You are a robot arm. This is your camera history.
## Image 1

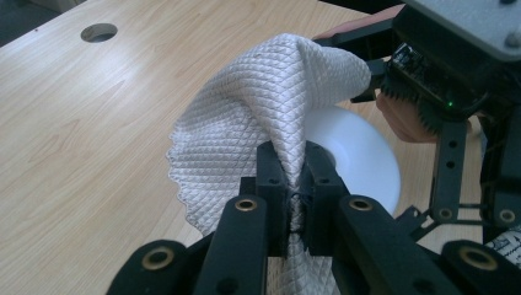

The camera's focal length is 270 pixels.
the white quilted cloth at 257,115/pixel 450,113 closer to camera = The white quilted cloth at 257,115.
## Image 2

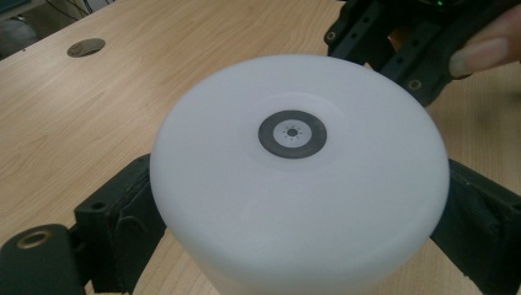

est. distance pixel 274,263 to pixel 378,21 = 15 cm.
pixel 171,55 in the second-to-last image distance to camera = 35 cm.
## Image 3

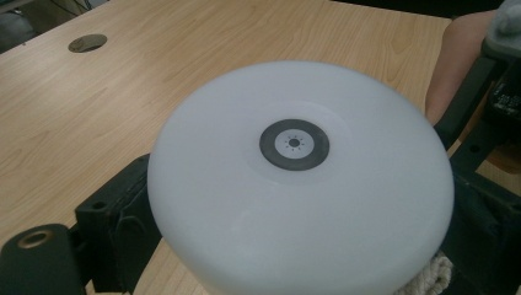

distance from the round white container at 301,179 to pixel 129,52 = 35 cm.
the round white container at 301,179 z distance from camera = 6 cm.
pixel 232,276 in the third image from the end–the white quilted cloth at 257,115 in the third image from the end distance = 7 cm.
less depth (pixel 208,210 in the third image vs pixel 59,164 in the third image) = Pixel 208,210 in the third image.
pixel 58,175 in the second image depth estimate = 22 cm.
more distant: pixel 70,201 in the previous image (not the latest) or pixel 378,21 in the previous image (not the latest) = Pixel 70,201 in the previous image (not the latest).
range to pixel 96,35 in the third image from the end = 38 cm.
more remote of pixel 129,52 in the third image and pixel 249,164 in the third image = Pixel 129,52 in the third image.
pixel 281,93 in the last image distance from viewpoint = 8 cm.
